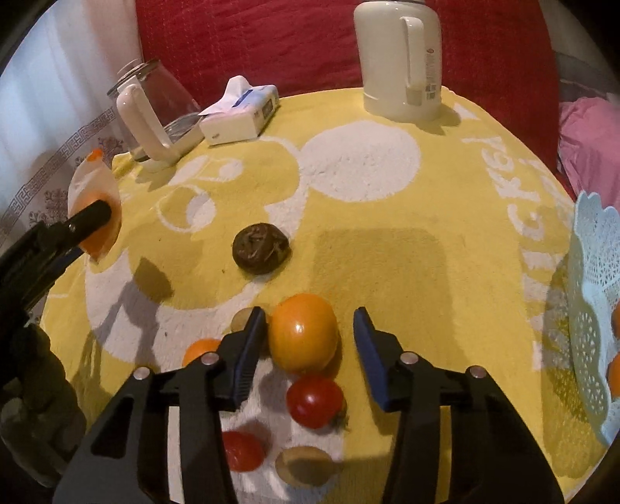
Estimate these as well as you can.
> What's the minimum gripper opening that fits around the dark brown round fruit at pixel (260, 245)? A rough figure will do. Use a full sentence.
The real-world width of the dark brown round fruit at pixel (260, 245) is close to 4 centimeters.
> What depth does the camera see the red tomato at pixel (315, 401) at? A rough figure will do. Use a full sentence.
From where the picture was taken, the red tomato at pixel (315, 401) is about 10 centimeters away.
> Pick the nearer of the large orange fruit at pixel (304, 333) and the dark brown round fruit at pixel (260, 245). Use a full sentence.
The large orange fruit at pixel (304, 333) and the dark brown round fruit at pixel (260, 245) differ in depth, and the closer of them is the large orange fruit.
